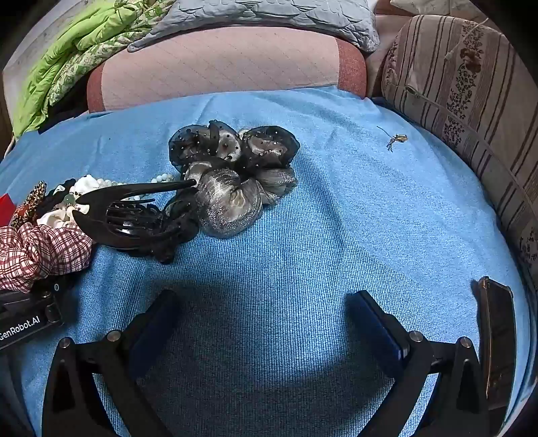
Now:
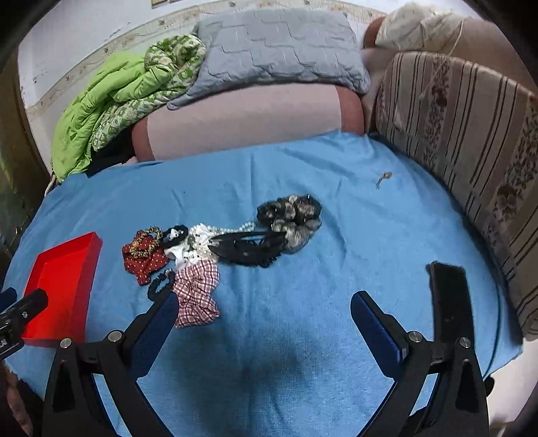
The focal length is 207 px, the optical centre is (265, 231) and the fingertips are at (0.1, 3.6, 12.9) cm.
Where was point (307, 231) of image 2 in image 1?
[262, 193]
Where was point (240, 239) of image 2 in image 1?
[122, 200]
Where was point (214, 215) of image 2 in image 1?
[128, 165]
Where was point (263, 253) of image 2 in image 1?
[150, 231]
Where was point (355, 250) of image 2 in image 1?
[362, 244]
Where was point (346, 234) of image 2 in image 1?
[345, 211]
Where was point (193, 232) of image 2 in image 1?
[74, 189]
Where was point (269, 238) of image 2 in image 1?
[173, 200]
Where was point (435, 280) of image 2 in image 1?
[488, 307]
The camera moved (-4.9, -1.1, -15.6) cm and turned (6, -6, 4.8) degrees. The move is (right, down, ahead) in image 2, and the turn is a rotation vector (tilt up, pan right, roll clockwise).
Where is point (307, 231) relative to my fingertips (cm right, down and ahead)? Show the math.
Same point in image 1: (262, 193)
Lens distortion: small
Corrected for the turn = (262, 193) rotated by (-6, 6, -4.8) degrees = (281, 214)
Parallax in x = 281 − 307 = -26 px
Pixels from centre = 281 − 265 = 16 px
Depth = (focal length × move right − pixels from centre × move ahead) ÷ parallax = (207 × (-4.9) − 16 × (-15.6)) ÷ (-26) = (-1014.3 − (-249.6)) ÷ (-26) = -764.7 ÷ (-26) = 29.4 cm
Right of the camera = (x − centre x) × depth ÷ focal length = (307 − 265) × 29.4 ÷ 207 = 6.0 cm
Down from the camera = (y − centre y) × depth ÷ focal length = (231 − 231) × 29.4 ÷ 207 = 0.0 cm
From the fingertips = (right, down, depth) − fingertips = (6.0, 0.0, 29.4) − (0.1, 3.6, 12.9) = (5.9, -3.6, 16.5) cm
Would the fingertips close on that exact spot? no
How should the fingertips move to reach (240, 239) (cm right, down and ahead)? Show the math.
Same point in image 1: (122, 200)
Lens distortion: too large to triangulate
Depth by eye ≈ 27.7 cm
Right of the camera = (x − centre x) × depth ÷ focal length = (240 − 265) × 27.7 ÷ 207 = -3.3 cm
Down from the camera = (y − centre y) × depth ÷ focal length = (239 − 231) × 27.7 ÷ 207 = 1.1 cm
From the fingertips = (right, down, depth) − fingertips = (-3.3, 1.1, 27.7) − (0.1, 3.6, 12.9) = (-3.4, -2.5, 14.8) cm
Would the fingertips close on that exact spot? no
